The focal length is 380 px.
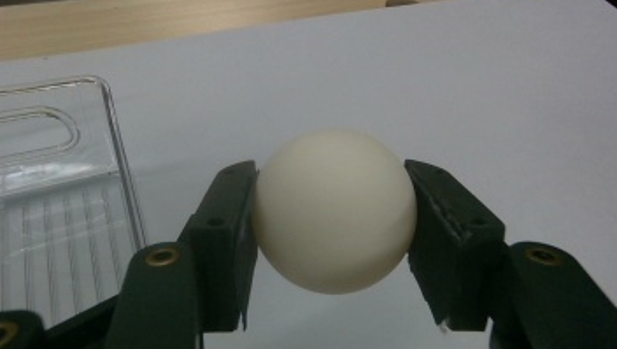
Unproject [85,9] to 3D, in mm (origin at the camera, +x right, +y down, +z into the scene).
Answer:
(-202, -149, 331)

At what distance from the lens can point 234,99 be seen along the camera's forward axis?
0.899 ft

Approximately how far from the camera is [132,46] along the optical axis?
11.30 inches

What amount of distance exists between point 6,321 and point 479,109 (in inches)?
12.92

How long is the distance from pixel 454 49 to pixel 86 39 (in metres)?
0.326

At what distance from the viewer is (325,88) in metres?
0.297

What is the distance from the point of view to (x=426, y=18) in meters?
0.375

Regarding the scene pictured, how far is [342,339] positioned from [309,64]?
0.208 metres

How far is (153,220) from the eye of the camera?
0.700 ft

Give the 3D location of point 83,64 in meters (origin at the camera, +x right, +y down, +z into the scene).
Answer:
(-0.164, -0.080, 0.267)

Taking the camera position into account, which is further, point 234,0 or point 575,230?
point 234,0

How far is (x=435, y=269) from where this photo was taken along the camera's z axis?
70 mm

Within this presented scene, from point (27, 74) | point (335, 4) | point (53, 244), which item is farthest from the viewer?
point (335, 4)

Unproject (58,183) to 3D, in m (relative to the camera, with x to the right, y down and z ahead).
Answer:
(-0.144, 0.005, 0.212)

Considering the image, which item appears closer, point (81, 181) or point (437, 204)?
point (437, 204)

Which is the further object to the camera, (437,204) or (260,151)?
(260,151)

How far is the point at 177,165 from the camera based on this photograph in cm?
23.5

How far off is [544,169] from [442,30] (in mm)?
162

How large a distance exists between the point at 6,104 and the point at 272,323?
0.161m

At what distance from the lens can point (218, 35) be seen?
0.309 m

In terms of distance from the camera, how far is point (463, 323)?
66 mm

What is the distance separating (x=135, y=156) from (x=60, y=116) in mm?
59

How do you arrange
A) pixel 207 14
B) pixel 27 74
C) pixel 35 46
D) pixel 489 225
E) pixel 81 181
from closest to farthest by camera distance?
pixel 489 225 → pixel 81 181 → pixel 27 74 → pixel 35 46 → pixel 207 14
